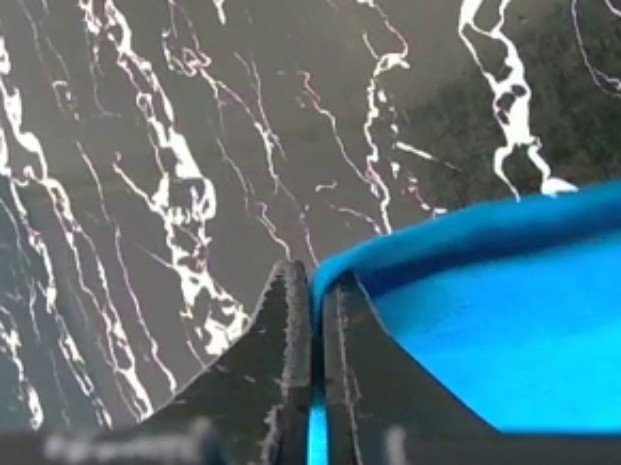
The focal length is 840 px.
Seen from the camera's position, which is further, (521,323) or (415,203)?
(415,203)

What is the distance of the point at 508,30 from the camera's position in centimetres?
28.6

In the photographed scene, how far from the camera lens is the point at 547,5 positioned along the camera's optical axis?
0.900 ft

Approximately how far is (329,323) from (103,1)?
0.385m

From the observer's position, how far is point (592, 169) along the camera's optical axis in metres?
0.277

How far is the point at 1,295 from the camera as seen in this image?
62.8cm

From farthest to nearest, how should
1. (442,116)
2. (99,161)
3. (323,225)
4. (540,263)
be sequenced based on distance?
(99,161) → (323,225) → (442,116) → (540,263)

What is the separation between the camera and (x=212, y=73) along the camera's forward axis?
40.3 cm

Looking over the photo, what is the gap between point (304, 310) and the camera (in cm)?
12.0

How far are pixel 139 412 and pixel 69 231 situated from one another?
0.122 metres

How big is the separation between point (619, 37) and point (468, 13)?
0.190 ft

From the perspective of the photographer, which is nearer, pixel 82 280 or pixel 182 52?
pixel 182 52

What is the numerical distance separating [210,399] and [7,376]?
2.009 ft

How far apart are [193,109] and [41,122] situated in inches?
6.21

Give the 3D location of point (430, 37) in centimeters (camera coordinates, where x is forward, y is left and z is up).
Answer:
(31.0, -4.5, 7.4)

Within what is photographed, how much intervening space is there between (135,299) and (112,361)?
0.190 ft

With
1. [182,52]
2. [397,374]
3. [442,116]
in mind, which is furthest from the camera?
[182,52]

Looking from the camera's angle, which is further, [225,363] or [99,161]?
[99,161]

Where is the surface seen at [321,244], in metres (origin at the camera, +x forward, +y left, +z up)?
(0.376, -0.005, -0.005)

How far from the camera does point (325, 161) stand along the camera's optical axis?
363mm

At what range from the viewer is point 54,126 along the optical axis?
0.519 metres

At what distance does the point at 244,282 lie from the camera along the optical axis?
0.421 m

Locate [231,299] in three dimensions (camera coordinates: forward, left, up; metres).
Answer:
(0.431, 0.040, -0.034)
